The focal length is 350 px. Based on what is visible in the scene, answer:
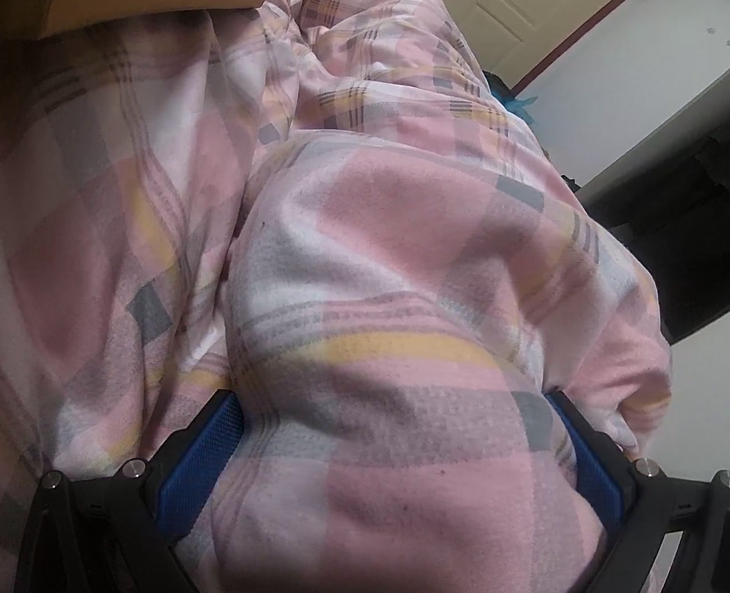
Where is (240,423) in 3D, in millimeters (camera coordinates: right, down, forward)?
(-39, 39, 97)

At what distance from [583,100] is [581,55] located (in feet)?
1.378

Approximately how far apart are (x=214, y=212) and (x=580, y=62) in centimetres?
238.6

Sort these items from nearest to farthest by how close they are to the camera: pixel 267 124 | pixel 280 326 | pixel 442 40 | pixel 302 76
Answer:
pixel 280 326, pixel 267 124, pixel 302 76, pixel 442 40

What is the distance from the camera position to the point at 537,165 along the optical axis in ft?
0.602

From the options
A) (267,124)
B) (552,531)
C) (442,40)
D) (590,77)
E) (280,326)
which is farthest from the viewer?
(590,77)

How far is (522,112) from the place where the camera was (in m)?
1.691

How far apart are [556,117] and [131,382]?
2195 mm

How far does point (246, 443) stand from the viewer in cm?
8.8

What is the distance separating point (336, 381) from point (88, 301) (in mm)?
64

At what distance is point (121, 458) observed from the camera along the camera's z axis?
66 millimetres

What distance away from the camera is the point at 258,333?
0.261ft

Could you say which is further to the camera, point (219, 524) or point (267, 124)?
point (267, 124)

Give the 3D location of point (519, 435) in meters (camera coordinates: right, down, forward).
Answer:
(0.031, 0.028, 0.061)

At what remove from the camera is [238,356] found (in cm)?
8.5

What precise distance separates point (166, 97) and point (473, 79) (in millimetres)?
262

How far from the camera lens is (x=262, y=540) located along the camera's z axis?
0.185ft

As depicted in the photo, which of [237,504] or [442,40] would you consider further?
[442,40]

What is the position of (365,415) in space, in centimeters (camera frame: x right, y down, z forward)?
(0.0, 2.3, 6.6)

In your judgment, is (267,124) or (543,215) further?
(267,124)

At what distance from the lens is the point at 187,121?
9.9 centimetres

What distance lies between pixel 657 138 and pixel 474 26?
4.785 ft

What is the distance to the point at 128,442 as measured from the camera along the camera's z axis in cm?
6.9
